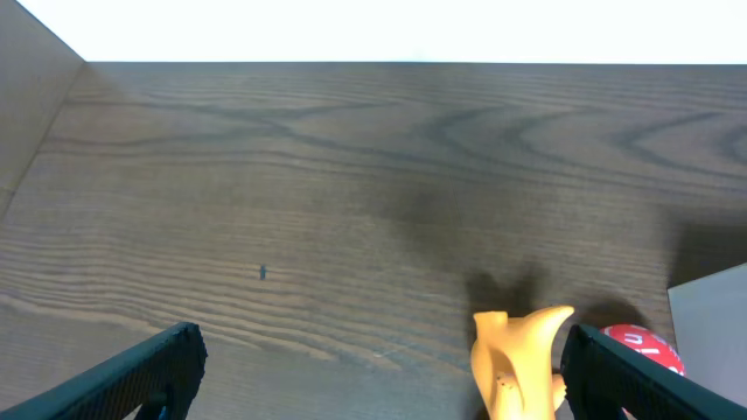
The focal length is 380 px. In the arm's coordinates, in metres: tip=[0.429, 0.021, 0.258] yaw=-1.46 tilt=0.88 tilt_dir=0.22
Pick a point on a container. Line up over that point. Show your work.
Container: pixel (712, 315)
Going straight down, the gripper lands at: (410, 369)
Gap right in the picture ≈ 0.219 m
Gap up in the picture ≈ 0.035 m
Picture right, in the arm's axes = (cos(yaw), sin(yaw)) = (cos(-1.46), sin(-1.46)) = (0.111, -0.994)
Picture up, in the arm's axes = (-sin(yaw), cos(yaw)) = (0.994, 0.111)
Move = gap right × picture right + gap up × picture up = 0.219 × (0.111, -0.994) + 0.035 × (0.994, 0.111) = (0.059, -0.214) m
Goal = tip + move = (0.429, 0.021) + (0.059, -0.214) = (0.488, -0.193) m
Distance to move = √(0.059² + (-0.214)²) = 0.222 m
Lined up already (within 0.02 m)? 0.222 ≥ 0.02, so no
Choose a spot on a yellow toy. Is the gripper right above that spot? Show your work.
Yellow toy: pixel (521, 357)
Going straight down, the gripper lands at: (410, 369)
Gap right in the picture ≈ 0.081 m
Gap up in the picture ≈ 0.006 m
Picture right, in the arm's axes = (cos(yaw), sin(yaw)) = (cos(-1.46), sin(-1.46)) = (0.111, -0.994)
Picture up, in the arm's axes = (-sin(yaw), cos(yaw)) = (0.994, 0.111)
Move = gap right × picture right + gap up × picture up = 0.081 × (0.111, -0.994) + 0.006 × (0.994, 0.111) = (0.015, -0.080) m
Goal = tip + move = (0.429, 0.021) + (0.015, -0.080) = (0.444, -0.059) m
Distance to move = √(0.015² + (-0.080)²) = 0.081 m
Lined up (within 0.02 m)? 0.081 ≥ 0.02, so no
